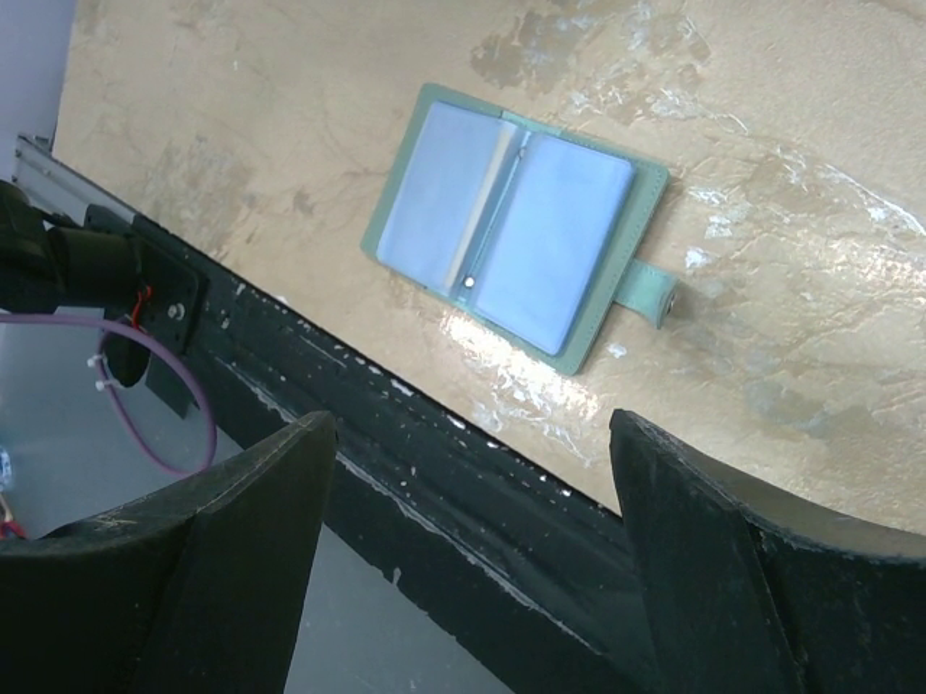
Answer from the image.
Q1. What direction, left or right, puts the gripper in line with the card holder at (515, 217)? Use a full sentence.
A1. In this image, the card holder at (515, 217) sits on the gripper's right.

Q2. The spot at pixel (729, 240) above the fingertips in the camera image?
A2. Yes.

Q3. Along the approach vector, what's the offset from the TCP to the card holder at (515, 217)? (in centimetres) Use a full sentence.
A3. The forward offset of the card holder at (515, 217) from the gripper's fingertips along the approach axis is 15.1 centimetres.

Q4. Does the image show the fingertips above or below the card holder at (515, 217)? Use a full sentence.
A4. The fingertips appear below the card holder at (515, 217) in the image.

